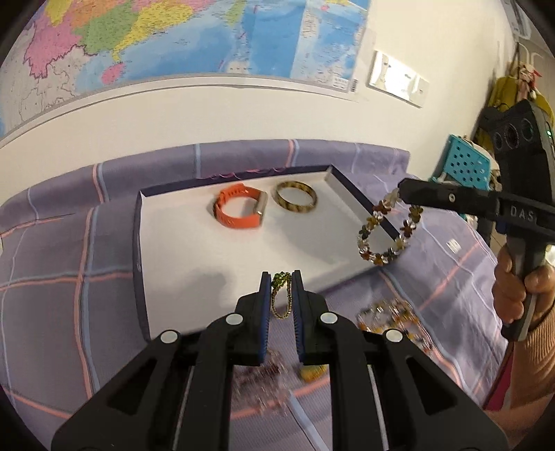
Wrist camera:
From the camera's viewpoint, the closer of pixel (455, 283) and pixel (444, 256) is pixel (455, 283).
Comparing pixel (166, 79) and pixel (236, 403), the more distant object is pixel (166, 79).
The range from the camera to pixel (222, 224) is 242 mm.
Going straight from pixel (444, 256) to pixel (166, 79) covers 503 mm.
